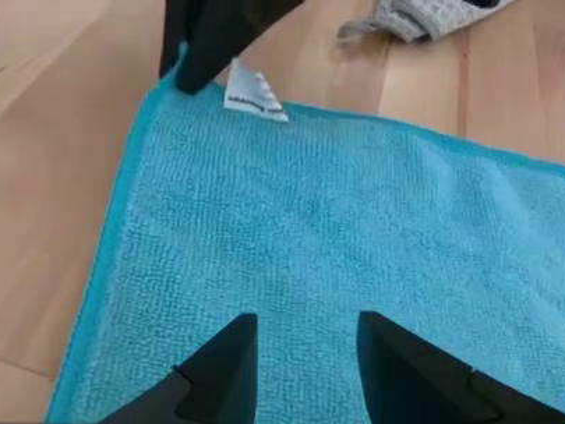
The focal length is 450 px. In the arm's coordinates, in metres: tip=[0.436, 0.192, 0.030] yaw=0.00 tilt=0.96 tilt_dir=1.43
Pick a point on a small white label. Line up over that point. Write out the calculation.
Small white label: pixel (257, 95)
Going straight down, the gripper lands at: (274, 379)
Gap right in the picture ≈ -0.008 m
Gap up in the picture ≈ 0.128 m
Picture right, in the arm's axes = (cos(yaw), sin(yaw)) = (cos(0.00), sin(0.00)) = (1.000, 0.000)
Picture up, in the arm's axes = (-sin(yaw), cos(yaw)) = (0.000, 1.000)
Move = gap right × picture right + gap up × picture up = -0.008 × (1.000, 0.000) + 0.128 × (0.000, 1.000) = (-0.008, 0.128) m
Target = tip + move = (0.436, 0.192) + (-0.008, 0.128) = (0.428, 0.320) m
Length of the move = √((-0.008)² + 0.128²) = 0.128 m
Lined up before the move (within 0.02 m)? 0.128 ≥ 0.02, so no
